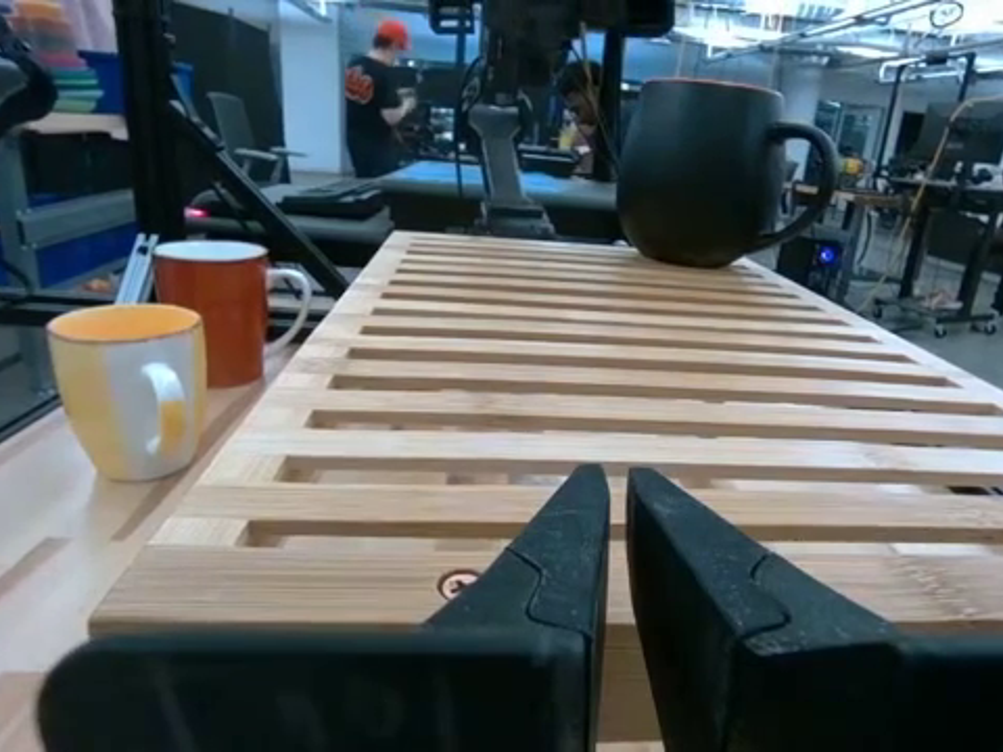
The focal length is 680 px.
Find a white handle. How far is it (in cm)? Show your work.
Pixel: (172, 400)
Edges: (163, 363), (168, 451)
Size in the image = √((168 − 163)² + (451 − 363)²) = 88 px
Real size ≈ 5.9 cm
Depth = focal length × real size ÷ size in the image = 680 × 5.9 ÷ 88 = 45.6 cm
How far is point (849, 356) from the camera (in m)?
0.293
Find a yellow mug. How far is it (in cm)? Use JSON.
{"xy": [130, 347], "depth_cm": 41.5}
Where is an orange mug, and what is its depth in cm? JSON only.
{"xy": [214, 274], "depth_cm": 57.3}
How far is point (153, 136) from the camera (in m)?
0.622
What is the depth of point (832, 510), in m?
0.157
